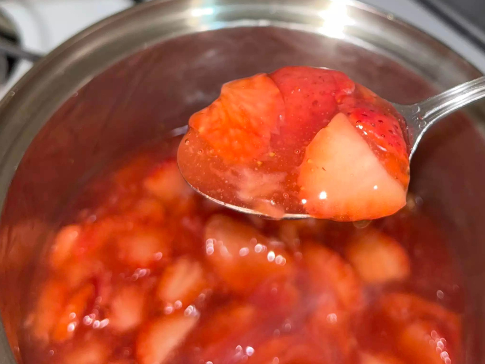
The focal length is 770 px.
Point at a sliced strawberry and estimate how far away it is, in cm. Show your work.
Position in the image: (346, 177)
Endpoints: (311, 141), (386, 215)
Apparent span = √((386 − 311)² + (215 − 141)²) = 105 px
Real span ≈ 2.8 cm
Depth = focal length × real span ÷ apparent span = 770 × 2.8 ÷ 105 = 20.5 cm
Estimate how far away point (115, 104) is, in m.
0.225
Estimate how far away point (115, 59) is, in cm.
21.3
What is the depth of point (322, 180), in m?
0.203
